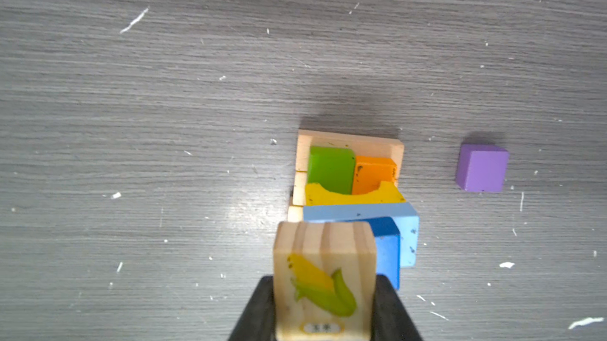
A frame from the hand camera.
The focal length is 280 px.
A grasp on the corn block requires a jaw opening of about 3 cm.
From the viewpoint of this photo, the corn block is 8 cm away.
